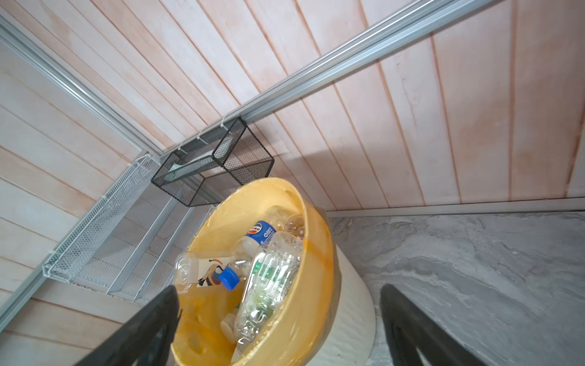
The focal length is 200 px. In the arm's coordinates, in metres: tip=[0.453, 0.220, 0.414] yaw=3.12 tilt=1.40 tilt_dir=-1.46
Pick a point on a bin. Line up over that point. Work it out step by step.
Bin: at (320, 329)
Going straight down, the gripper lands: below the picture
Gap right in the picture: about -0.063 m
Gap up in the picture: about 0.039 m
Picture right, in the arm's axes = (cos(yaw), sin(yaw)) = (cos(3.12), sin(3.12)) = (-1.000, 0.022)
Picture up, in the arm's axes = (-sin(yaw), cos(yaw)) = (-0.022, -1.000)
Move = gap right * picture right + gap up * picture up = -0.063 * (-1.000, 0.022) + 0.039 * (-0.022, -1.000) = (0.062, -0.040) m
Goal = tip + move = (0.453, 0.220) + (0.062, -0.040) = (0.515, 0.180) m
Length of the move = sqrt(0.062^2 + (-0.040)^2) = 0.074 m
Already lined up (within 0.02 m)? 0.074 >= 0.02, so no
